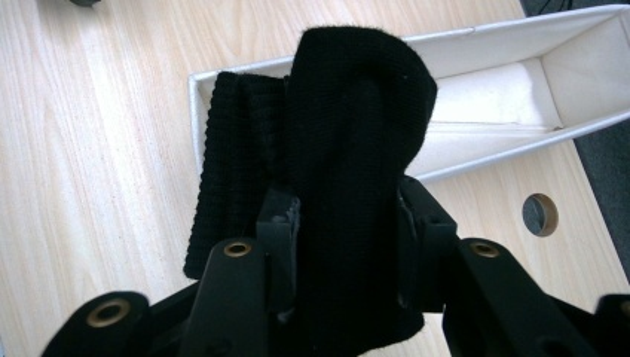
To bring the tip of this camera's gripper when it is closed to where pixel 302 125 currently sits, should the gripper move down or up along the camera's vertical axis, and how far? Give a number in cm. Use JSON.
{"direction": "up", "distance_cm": 2.1}

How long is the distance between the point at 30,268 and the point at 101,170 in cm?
9.1

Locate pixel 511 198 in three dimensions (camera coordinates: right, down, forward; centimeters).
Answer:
(22.0, 2.3, 35.8)

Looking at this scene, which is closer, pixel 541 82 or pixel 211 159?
pixel 211 159

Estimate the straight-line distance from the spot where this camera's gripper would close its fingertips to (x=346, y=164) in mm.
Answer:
26

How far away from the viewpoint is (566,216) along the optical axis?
1.218 ft

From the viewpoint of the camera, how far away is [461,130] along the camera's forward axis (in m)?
0.345

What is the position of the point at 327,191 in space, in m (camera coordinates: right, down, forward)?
(0.004, 0.004, 0.090)

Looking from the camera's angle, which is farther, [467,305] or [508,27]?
[508,27]

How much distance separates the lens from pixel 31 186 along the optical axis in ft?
0.859

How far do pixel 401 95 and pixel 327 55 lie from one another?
2.3 cm

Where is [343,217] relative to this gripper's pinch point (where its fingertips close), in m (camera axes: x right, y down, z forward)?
(-0.001, 0.004, -0.024)

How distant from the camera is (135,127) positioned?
285 mm

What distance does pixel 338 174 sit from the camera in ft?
0.293

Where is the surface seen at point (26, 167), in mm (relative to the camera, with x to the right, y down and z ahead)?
(-236, -9, 263)

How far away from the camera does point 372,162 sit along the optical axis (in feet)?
0.292

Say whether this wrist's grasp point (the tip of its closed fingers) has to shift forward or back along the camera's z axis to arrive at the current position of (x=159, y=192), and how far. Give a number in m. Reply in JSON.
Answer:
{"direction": "forward", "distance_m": 0.170}

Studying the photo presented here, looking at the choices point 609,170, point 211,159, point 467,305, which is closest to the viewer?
point 467,305

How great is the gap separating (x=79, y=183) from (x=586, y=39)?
1.657 feet

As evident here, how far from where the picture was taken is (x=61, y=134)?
0.891 ft

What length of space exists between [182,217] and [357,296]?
232mm

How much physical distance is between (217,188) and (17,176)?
24.9 centimetres

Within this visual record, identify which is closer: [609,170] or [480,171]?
[480,171]

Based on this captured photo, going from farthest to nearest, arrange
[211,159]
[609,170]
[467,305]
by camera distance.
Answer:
[609,170]
[211,159]
[467,305]

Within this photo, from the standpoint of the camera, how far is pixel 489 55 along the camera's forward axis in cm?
32.3

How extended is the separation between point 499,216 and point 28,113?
46.0 centimetres

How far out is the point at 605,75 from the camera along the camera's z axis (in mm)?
325
